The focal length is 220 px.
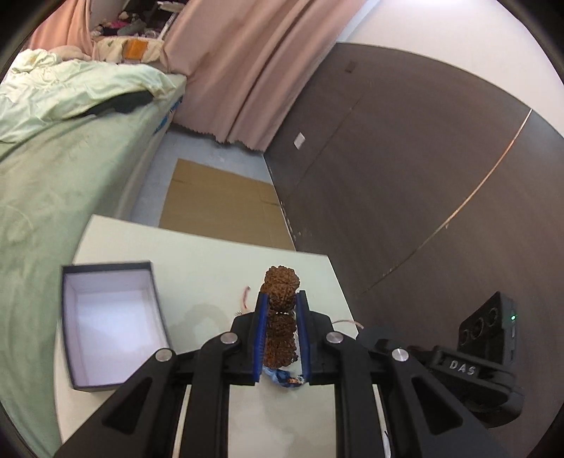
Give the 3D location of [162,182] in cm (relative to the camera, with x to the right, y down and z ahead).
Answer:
(-62.9, -31.0, 98.8)

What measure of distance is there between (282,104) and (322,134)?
54.3 cm

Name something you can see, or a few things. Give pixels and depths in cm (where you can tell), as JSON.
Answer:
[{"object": "open dark box", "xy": [155, 306]}, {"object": "brown seed-bead bracelet", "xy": [280, 299]}, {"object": "white table", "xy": [208, 260], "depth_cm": 30.4}]

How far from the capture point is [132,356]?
6.41 inches

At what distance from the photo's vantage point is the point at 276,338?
128 millimetres

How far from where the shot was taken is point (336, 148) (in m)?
1.01

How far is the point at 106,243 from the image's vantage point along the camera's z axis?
0.22m

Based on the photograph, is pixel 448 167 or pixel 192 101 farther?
pixel 192 101

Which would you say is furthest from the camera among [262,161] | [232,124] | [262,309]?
[262,161]

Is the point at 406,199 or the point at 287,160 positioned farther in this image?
the point at 287,160

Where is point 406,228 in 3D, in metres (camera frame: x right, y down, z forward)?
(0.421, -0.043, 0.645)

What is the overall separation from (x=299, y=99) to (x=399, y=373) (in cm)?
177.0

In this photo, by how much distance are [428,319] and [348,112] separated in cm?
102.0

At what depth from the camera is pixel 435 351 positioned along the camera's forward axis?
11.0 centimetres

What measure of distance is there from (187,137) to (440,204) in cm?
163.7

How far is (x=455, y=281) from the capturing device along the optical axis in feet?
1.54

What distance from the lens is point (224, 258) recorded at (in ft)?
1.06

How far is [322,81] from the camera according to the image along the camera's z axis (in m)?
1.18
